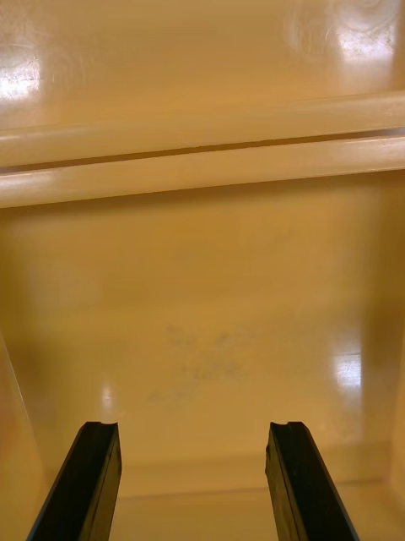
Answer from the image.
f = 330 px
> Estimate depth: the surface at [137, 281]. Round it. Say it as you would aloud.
Twenty-three centimetres
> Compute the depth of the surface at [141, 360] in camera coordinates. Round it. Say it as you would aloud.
Twenty-five centimetres
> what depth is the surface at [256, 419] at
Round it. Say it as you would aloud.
Twenty-seven centimetres
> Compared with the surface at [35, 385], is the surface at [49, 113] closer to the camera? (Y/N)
Y
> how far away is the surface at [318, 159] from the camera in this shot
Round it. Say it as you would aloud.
Fifteen centimetres
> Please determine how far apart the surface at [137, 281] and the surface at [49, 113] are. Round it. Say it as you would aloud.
Twelve centimetres
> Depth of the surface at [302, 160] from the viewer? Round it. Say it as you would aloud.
Fifteen centimetres
